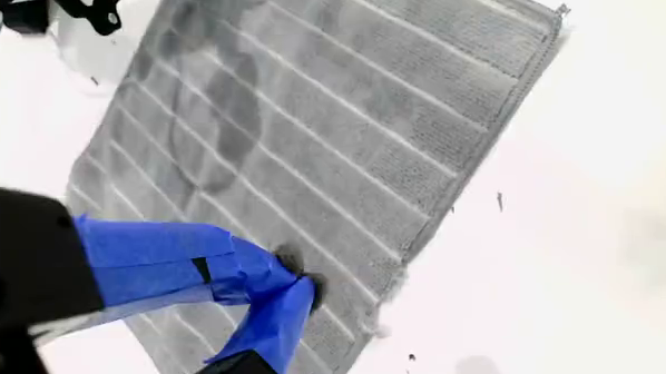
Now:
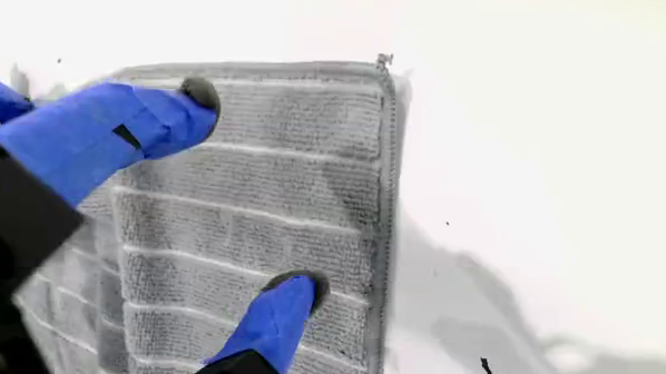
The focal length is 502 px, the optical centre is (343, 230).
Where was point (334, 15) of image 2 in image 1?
out of view
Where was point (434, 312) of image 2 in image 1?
[481, 160]
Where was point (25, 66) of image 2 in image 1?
out of view
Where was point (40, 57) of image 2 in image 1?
out of view
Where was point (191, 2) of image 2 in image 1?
out of view
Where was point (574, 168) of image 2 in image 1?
[608, 82]
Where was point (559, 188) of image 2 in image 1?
[594, 93]
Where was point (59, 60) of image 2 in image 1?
out of view
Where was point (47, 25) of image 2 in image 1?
out of view
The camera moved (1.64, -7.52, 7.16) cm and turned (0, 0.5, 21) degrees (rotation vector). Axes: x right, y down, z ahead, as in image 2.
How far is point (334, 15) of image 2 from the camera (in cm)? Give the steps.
Same point in image 1: out of view, so can't triangulate
Depth ≈ 15.5 cm
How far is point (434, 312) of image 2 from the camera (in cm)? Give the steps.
Same point in image 1: (481, 160)
Lens distortion: small
Without the rotation = (481, 160) rotated by (0, -0.5, -21) degrees = (442, 116)
Parallax in y = 116 − 312 = -196 px
Pixels from centre = 116 − 230 = -114 px
Depth = (focal length × move down − pixels from centre × move ahead) ÷ parallax = (502 × (-7.52) − (-114) × 7.16) ÷ (-196) = (-3775.04 − (-816.24)) ÷ (-196) = -2958.8 ÷ (-196) = 15.1 cm
